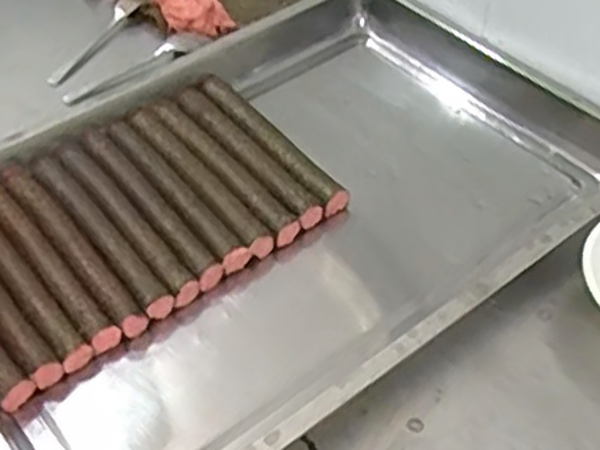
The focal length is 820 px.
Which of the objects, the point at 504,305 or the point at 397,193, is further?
the point at 397,193

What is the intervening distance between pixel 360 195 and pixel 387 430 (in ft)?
0.77

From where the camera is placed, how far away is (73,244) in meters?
0.66

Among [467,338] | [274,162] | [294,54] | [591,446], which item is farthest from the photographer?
[294,54]

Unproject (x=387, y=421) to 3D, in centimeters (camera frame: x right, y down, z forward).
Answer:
(6.2, 14.0, 58.2)

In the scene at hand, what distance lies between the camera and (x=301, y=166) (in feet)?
2.33

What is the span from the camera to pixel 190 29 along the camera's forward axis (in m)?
0.88

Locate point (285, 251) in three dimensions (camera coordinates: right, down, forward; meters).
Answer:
(-0.012, 0.023, 0.697)

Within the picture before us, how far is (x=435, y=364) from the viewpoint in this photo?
616 mm

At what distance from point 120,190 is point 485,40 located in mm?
383

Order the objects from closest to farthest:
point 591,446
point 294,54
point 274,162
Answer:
point 591,446 → point 274,162 → point 294,54

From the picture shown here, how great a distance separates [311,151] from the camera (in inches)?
29.84

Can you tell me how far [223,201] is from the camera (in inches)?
27.13

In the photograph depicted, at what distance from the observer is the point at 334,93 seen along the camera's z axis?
82.1cm

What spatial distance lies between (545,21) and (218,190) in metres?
0.34

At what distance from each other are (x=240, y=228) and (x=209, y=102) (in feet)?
0.53

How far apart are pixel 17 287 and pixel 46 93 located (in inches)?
10.45

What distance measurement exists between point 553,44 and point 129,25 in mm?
439

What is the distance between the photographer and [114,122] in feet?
2.46

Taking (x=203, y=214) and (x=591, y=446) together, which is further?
(x=203, y=214)

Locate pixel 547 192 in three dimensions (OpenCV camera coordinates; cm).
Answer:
(22.1, -2.9, 73.6)

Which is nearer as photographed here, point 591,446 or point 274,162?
point 591,446

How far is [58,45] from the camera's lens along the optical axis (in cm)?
87.0
